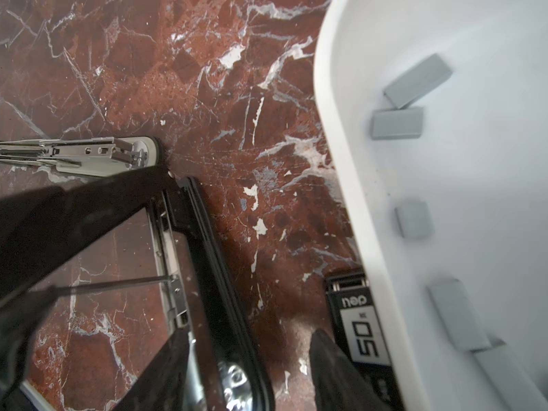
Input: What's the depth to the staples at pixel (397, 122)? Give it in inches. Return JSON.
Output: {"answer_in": 5.1}
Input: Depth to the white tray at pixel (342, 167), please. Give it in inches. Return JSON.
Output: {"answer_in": 3.1}
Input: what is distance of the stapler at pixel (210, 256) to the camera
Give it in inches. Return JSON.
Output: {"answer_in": 5.5}
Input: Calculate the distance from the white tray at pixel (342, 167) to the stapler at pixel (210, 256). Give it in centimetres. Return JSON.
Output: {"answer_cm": 9.6}
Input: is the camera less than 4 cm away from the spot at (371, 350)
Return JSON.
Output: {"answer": false}
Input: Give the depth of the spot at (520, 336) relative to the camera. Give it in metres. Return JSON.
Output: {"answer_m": 0.110}
